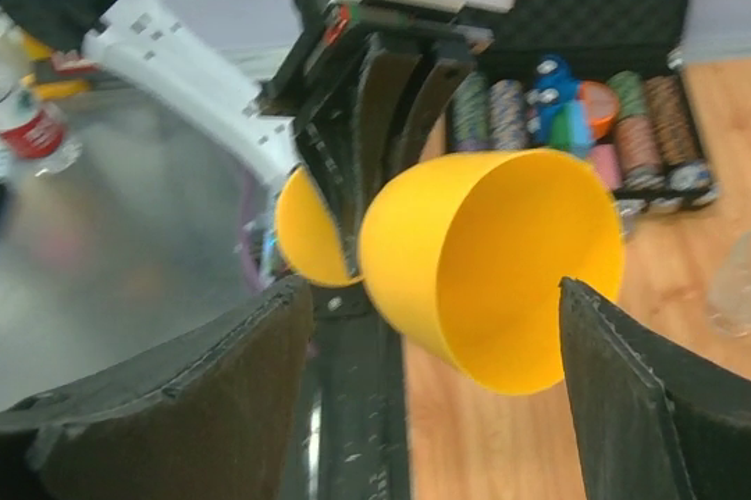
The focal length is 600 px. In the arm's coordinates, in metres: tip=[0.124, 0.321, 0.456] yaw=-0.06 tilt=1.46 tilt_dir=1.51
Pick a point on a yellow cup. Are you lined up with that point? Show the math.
Yellow cup: at (490, 222)
Going straight down, the gripper lands at: (438, 345)
Offset right in the image ≈ 0.018 m
Offset up in the image ≈ 0.053 m
Image right, in the arm's axes = (cos(yaw), sin(yaw)) = (cos(-0.06), sin(-0.06)) = (0.998, -0.060)
Image up, in the arm's axes = (-sin(yaw), cos(yaw)) = (0.060, 0.998)
Move = offset right × image right + offset up × image up = 0.018 × (0.998, -0.060) + 0.053 × (0.060, 0.998) = (0.021, 0.052) m
Goal = tip + move = (0.124, 0.321) + (0.021, 0.052) = (0.145, 0.373) m
Length of the move = √(0.021² + 0.052²) = 0.056 m
Lined up (within 0.02 m)? 0.056 ≥ 0.02, so no
